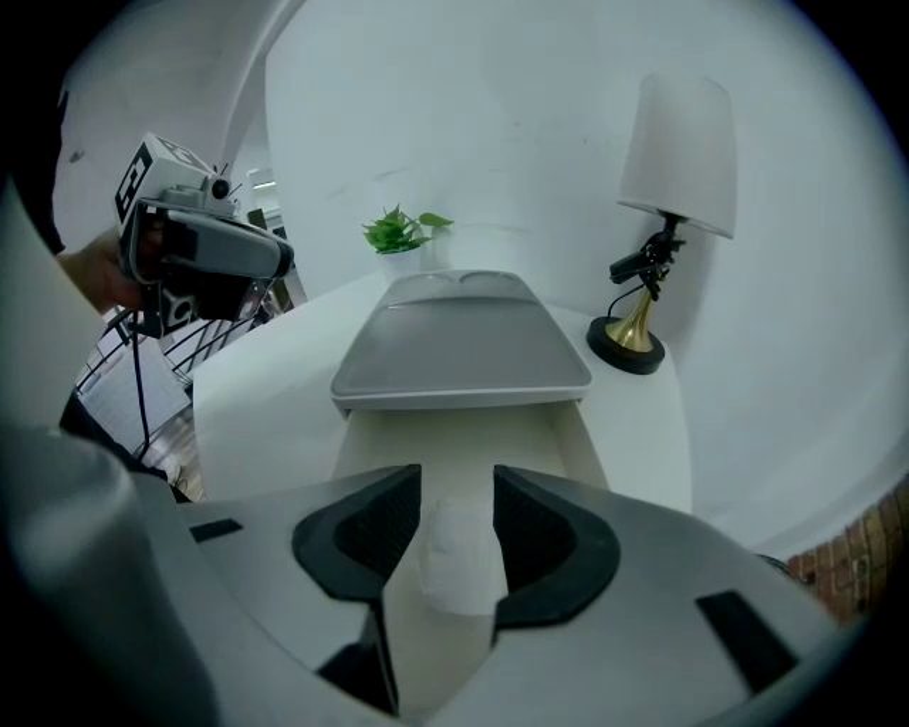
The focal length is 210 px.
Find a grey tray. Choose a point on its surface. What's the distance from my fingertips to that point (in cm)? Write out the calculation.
Where the fingertips would meet: at (443, 462), depth: about 10.7 cm
Grey tray: at (462, 355), depth: about 17.2 cm
Forward = object depth - fingertip depth = 17.2 - 10.7 = 6.5 cm
Right of the fingertips: about 1.2 cm
Down from the fingertips: about -5.8 cm
Straight-line distance = sqrt(forward^2 + right^2 + down^2) = sqrt(6.5^2 + 1.2^2 + (-5.8)^2) = 8.8 cm
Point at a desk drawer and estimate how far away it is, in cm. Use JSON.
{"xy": [462, 443], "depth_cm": 20.8}
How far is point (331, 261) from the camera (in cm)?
83.4
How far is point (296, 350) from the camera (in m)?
0.355
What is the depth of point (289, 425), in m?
0.228
